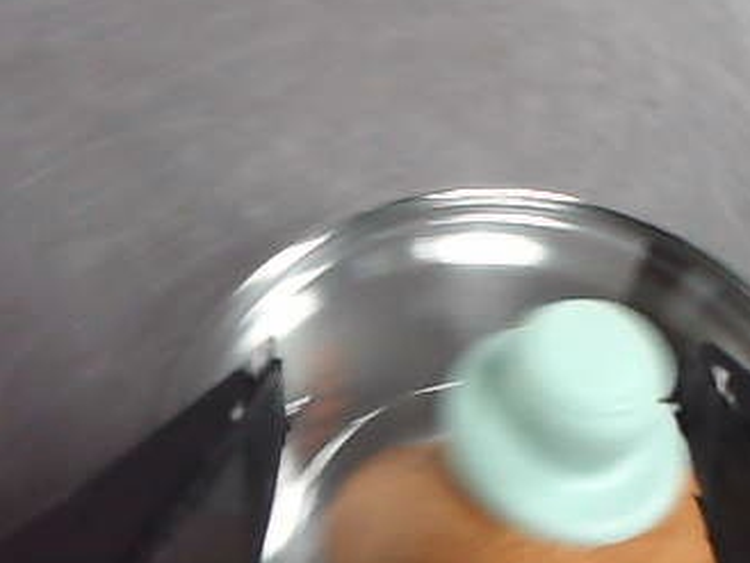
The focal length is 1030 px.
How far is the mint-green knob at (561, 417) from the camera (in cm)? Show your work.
True span ≈ 4.4 cm
Opposite edges: (546, 306), (579, 543)
Apparent span = √((579 - 546)² + (543 - 306)²) = 239 px
Depth = focal length · true span / apparent span = 1030 · 4.4 / 239 = 19.0 cm
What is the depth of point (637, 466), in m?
0.202
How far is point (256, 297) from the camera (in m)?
0.247
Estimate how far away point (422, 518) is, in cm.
22.2
